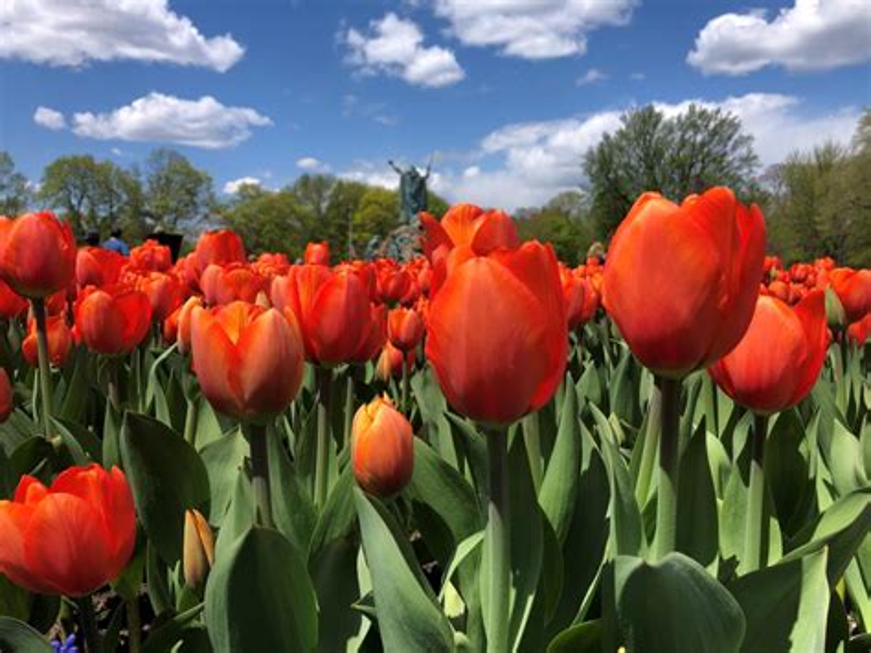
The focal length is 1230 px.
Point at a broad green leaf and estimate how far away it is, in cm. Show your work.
Position in the image: (162, 481)
Opposite edges: (146, 416), (179, 558)
Apparent size = √((179 − 146)² + (558 − 416)²) = 146 px
Physical size ≈ 7.7 cm
Depth = focal length × physical size / apparent size = 1230 × 7.7 / 146 = 64.9 cm
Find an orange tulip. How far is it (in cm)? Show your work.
Position in the image: (684, 278)
Opposite edges: (653, 370), (717, 188)
Apparent size = √((717 − 653)² + (370 − 188)²) = 193 px
Physical size ≈ 7.5 cm
Depth = focal length × physical size / apparent size = 1230 × 7.5 / 193 = 47.8 cm
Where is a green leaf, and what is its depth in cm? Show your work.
Position in the image: (563, 469)
Opposite edges: (557, 538), (572, 385)
Apparent size = √((572 − 557)² + (538 − 385)²) = 154 px
Physical size ≈ 7.5 cm
Depth = focal length × physical size / apparent size = 1230 × 7.5 / 154 = 59.9 cm
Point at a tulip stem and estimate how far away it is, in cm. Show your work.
Position in the image: (667, 469)
Opposite edges: (664, 556), (671, 379)
Apparent size = √((671 − 664)² + (556 − 379)²) = 177 px
Physical size ≈ 7.2 cm
Depth = focal length × physical size / apparent size = 1230 × 7.2 / 177 = 50.0 cm
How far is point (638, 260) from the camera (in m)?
0.484
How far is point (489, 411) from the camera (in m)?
0.486
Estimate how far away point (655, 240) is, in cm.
48.1
